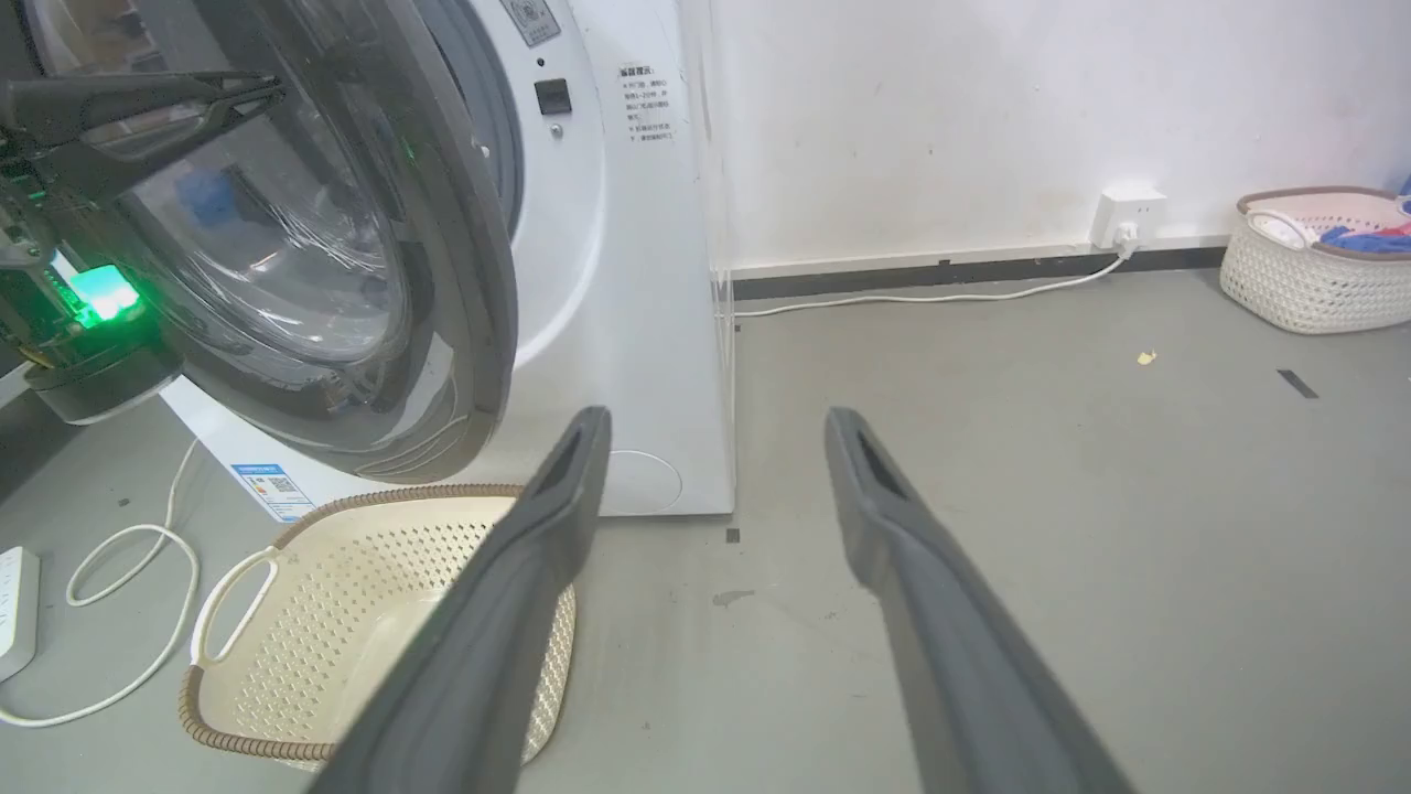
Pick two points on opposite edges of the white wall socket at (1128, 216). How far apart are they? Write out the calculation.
Physical size ~ 11.3 cm
Edge pixels: (1096, 216), (1164, 216)
Size in the image = 1164 - 1096 = 68 px
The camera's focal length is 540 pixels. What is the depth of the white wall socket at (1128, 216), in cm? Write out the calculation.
Depth = focal length * physical size / size in the image = 540 * 11.3 / 68 = 89.7 cm
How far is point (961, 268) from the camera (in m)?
0.99
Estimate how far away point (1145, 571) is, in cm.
56.0
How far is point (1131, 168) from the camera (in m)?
0.88
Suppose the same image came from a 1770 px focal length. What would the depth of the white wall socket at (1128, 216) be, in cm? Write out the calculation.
Depth = focal length * physical size / size in the image = 1770 * 11.3 / 68 = 294.1 cm
